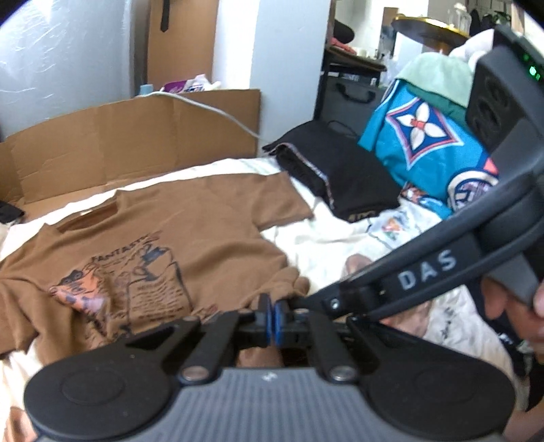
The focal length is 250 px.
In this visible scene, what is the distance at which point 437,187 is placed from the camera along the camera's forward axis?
1.783ft

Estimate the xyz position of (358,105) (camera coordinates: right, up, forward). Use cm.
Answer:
(37.2, 55.1, 91.7)

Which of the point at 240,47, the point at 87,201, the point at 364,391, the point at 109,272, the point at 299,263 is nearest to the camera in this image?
the point at 364,391

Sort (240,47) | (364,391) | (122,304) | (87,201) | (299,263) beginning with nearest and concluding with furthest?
(364,391)
(122,304)
(299,263)
(87,201)
(240,47)

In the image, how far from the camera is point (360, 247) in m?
0.436

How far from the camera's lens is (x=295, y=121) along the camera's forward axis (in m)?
0.699

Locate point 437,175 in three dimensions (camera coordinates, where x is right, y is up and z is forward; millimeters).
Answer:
(427, 155, 526)

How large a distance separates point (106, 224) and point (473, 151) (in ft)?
2.546

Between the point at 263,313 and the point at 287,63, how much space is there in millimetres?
708

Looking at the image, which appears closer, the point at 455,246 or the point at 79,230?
the point at 455,246

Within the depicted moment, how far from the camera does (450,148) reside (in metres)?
0.465

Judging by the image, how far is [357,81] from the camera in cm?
88.9

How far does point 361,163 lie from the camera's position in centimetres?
57.3

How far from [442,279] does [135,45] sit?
832 mm

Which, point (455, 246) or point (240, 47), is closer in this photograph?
point (455, 246)

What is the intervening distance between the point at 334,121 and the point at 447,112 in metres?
0.532

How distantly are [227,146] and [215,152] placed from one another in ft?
0.122

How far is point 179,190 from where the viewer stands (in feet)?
1.681

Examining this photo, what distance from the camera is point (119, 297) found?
266mm

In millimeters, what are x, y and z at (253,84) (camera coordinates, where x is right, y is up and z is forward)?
(-45, 404, 585)

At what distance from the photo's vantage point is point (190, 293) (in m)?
0.293

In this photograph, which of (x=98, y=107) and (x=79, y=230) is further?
(x=98, y=107)

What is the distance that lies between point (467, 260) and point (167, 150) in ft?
2.144
